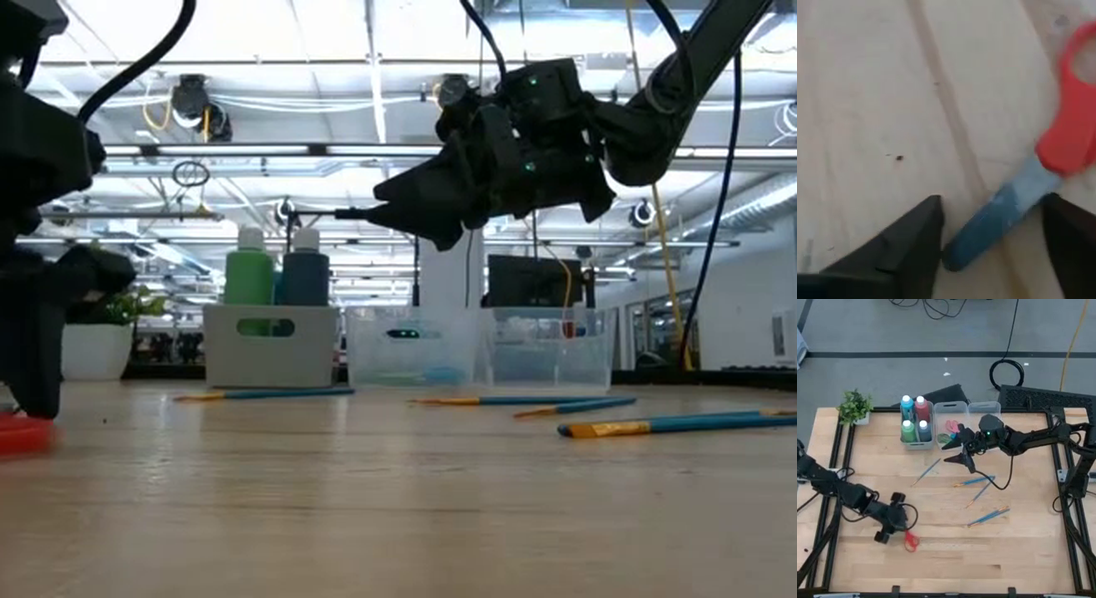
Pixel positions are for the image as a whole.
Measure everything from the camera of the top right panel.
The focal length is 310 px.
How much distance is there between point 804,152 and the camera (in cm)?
11.2

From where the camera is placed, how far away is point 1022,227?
0.099 meters

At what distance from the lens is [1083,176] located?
0.105 m

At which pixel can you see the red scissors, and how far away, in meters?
[1087, 128], 0.101 meters

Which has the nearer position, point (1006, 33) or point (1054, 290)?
point (1054, 290)

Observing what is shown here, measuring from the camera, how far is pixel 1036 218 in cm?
10.0

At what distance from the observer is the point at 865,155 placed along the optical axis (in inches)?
4.34

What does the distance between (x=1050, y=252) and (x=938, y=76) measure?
7.2 cm

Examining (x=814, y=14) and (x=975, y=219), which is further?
(x=814, y=14)

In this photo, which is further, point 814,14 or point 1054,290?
point 814,14

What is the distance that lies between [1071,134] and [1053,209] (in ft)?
0.086

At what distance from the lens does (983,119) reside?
4.36 inches

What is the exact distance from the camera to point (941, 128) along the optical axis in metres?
0.111

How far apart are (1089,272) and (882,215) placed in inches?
2.58

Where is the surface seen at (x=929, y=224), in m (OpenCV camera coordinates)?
(-0.005, 0.020, 0.084)

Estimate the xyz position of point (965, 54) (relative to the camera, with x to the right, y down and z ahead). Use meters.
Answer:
(0.007, -0.036, 0.116)

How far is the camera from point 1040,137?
0.333 ft
